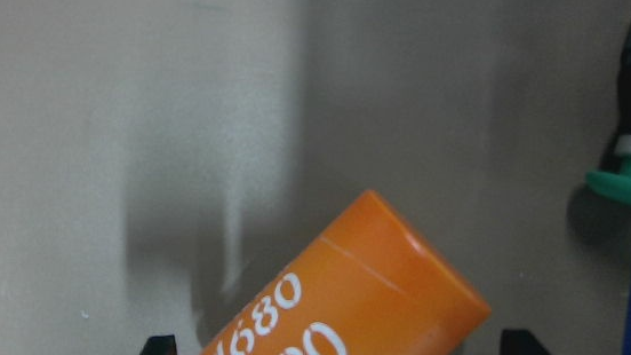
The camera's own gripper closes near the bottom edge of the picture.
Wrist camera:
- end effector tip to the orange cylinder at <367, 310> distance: 0.049 metres.
